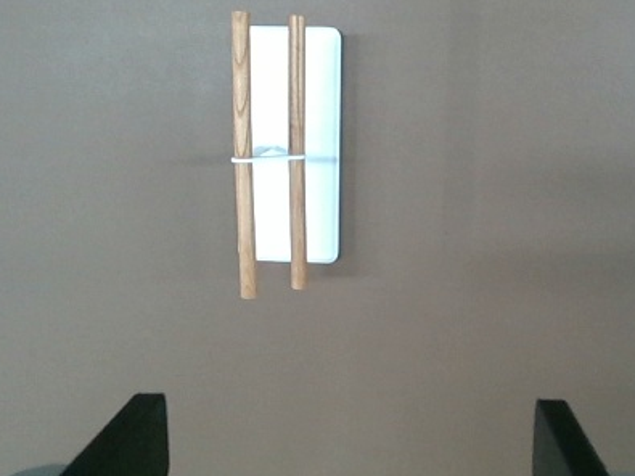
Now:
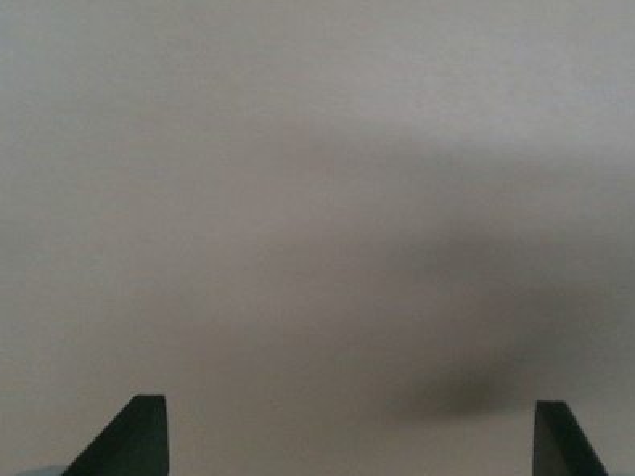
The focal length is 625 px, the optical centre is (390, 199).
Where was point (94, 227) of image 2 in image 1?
[552, 110]
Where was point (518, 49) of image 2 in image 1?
out of view
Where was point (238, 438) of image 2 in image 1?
out of view
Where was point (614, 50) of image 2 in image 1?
out of view
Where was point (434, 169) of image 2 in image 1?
out of view
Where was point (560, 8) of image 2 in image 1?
out of view
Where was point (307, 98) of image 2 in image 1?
out of view
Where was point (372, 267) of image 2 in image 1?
out of view
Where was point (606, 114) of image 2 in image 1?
out of view
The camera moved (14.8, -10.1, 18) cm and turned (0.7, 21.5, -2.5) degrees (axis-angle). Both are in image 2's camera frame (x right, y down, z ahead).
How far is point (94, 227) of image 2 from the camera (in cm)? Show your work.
Match in image 1: (552, 110)
Lens distortion: small
With the camera's turn undone = (552, 110) rotated by (-0.7, -21.5, 2.5) degrees = (317, 122)
Disparity in x = 317 - 94 = 223 px
Pixels from centre = 317 - 390 = -73 px
Depth = (focal length · move right - pixels from centre · move ahead) / disparity = (625 · 14.8 - (-73) · 18) / 223 = (9250 - (-1314)) / 223 = 10564 / 223 = 47.4 cm
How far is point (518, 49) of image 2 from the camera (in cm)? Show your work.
Match in image 1: out of view, so can't triangulate
Depth ≈ 55.9 cm
